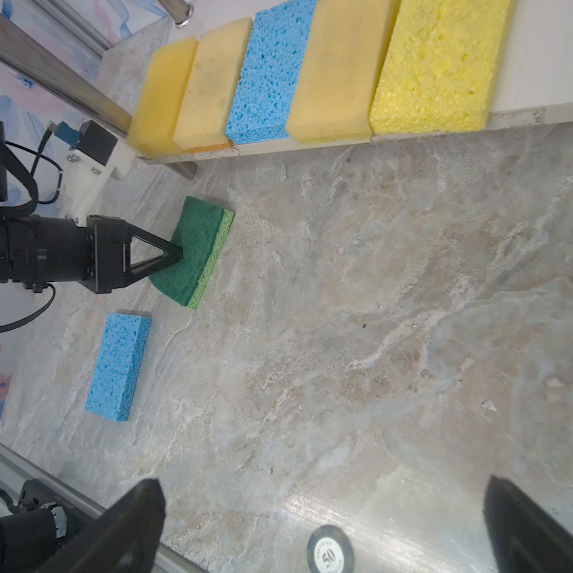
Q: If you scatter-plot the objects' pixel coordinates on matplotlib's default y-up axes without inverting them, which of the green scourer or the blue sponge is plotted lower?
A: The green scourer.
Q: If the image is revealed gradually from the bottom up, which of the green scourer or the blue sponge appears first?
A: The blue sponge.
